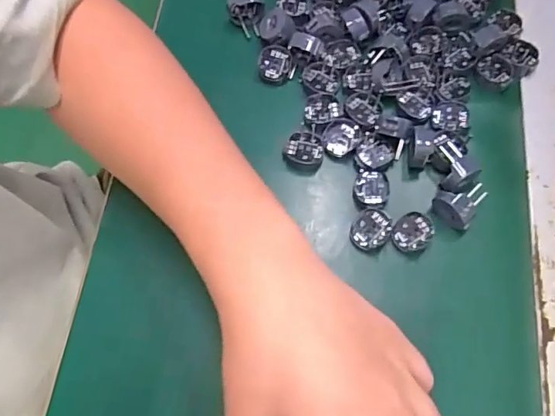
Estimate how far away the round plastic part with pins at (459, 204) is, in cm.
34.8
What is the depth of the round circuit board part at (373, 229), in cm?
34.5
